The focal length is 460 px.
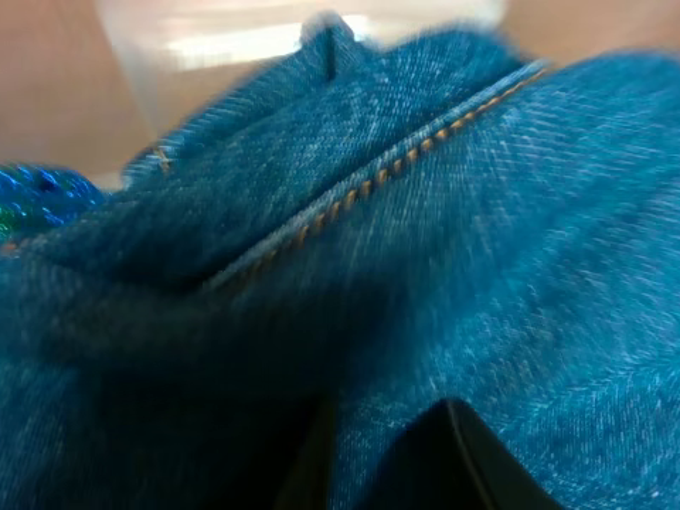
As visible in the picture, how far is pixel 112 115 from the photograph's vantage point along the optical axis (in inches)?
7.69

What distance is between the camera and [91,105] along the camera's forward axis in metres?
0.195

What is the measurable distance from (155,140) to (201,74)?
0.116 feet

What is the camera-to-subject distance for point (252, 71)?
205 mm

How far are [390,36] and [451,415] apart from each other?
0.187 m

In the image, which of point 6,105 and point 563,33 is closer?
point 6,105

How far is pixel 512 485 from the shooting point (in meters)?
0.058

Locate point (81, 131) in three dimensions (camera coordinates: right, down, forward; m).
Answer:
(-0.102, -0.049, 0.193)

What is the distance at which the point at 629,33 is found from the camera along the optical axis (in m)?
0.232

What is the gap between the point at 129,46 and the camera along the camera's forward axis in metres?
0.200

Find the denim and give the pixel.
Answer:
(499, 255)

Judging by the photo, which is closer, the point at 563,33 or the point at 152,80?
the point at 152,80

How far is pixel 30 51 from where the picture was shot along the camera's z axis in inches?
7.70

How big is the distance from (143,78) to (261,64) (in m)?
0.048

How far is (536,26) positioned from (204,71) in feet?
0.537

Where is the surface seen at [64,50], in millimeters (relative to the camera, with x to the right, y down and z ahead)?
(-111, -83, 197)

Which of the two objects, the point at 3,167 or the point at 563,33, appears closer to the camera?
the point at 3,167

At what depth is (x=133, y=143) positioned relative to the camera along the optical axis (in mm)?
194
